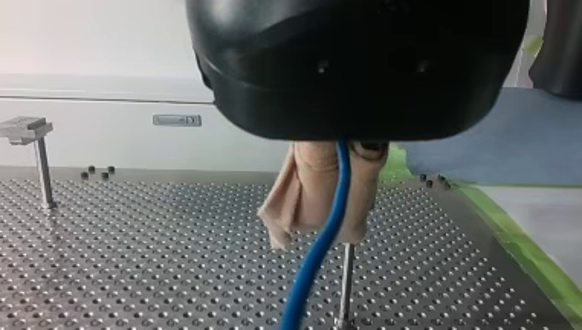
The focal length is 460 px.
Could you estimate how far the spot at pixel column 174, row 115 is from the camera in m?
About 1.16 m.
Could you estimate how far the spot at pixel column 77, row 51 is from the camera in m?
About 1.36 m.
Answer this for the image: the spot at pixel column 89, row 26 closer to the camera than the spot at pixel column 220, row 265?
Nope.
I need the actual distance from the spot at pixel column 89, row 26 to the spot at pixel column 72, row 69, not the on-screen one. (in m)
About 0.13 m.
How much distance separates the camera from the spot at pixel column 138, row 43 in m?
About 1.36 m.
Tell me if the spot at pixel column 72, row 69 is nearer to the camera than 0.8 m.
Nope.
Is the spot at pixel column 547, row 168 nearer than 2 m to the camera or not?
Yep.
